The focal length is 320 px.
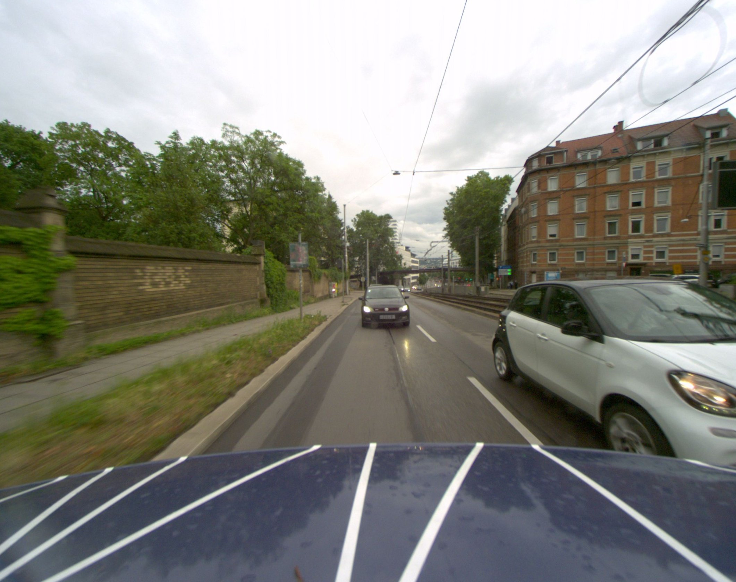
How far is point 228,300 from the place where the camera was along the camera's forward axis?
11.5m

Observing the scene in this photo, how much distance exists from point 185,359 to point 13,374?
7.70 feet

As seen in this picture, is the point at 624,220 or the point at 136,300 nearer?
the point at 136,300

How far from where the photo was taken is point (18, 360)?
16.8ft

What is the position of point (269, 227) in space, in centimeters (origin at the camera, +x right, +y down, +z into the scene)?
(-860, -561, 2781)

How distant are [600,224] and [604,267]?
18.3ft

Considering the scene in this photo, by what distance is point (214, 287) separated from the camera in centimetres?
1071

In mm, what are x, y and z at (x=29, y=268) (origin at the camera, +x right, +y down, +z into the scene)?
(-5538, -375, 5270)

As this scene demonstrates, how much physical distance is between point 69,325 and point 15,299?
0.83m

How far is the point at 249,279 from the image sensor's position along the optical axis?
13.2m

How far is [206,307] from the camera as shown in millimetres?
10268

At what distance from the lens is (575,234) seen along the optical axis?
42.1 meters

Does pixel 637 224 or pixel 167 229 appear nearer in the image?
pixel 167 229

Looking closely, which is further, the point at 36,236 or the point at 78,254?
the point at 78,254

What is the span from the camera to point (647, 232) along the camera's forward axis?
3830 cm

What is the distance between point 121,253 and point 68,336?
227 centimetres

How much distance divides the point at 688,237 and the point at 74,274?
53.5m

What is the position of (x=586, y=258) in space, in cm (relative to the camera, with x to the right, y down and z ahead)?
(2948, -438, 4190)

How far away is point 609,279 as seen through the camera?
40632 mm

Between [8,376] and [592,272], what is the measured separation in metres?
50.8

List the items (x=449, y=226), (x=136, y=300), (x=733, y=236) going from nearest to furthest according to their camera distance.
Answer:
(x=136, y=300) → (x=733, y=236) → (x=449, y=226)

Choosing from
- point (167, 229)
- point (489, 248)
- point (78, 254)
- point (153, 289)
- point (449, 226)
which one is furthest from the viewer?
point (449, 226)

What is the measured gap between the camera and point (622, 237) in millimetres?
39572
